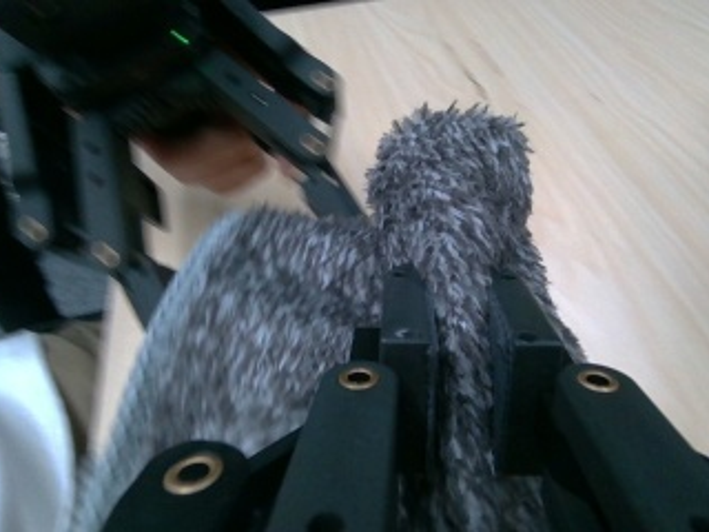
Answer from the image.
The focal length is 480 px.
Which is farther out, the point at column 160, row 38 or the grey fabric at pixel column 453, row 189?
the point at column 160, row 38
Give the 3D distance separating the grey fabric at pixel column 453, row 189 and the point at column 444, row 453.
0.054 m
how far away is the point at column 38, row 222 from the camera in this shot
0.149 m
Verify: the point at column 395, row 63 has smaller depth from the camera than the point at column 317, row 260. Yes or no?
no
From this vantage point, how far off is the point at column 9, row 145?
0.153 m
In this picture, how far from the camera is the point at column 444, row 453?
0.076 m
